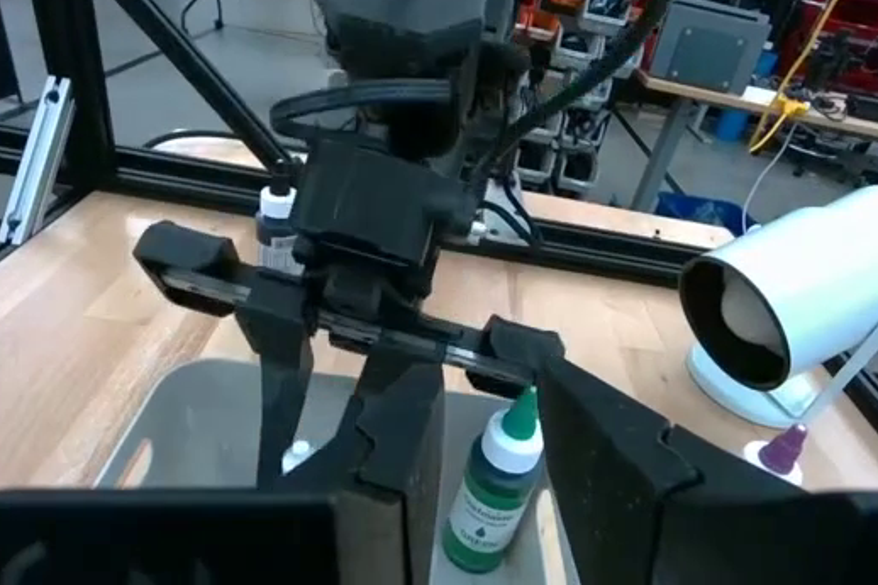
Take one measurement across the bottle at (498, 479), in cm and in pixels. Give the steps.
Real span ≈ 3.2 cm
Edge pixels: (466, 468), (531, 490)
Span in pixels = sqrt((531 - 466)^2 + (490 - 468)^2) = 69 px
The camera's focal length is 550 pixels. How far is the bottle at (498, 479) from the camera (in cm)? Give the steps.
Distance from the camera = focal length * real span / span in pixels = 550 * 3.2 / 69 = 25.5 cm
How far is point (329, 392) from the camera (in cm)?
28.9
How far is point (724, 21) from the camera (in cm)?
180.9
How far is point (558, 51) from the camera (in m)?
1.880
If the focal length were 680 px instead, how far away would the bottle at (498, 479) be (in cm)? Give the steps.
Distance from the camera = focal length * real span / span in pixels = 680 * 3.2 / 69 = 31.5 cm
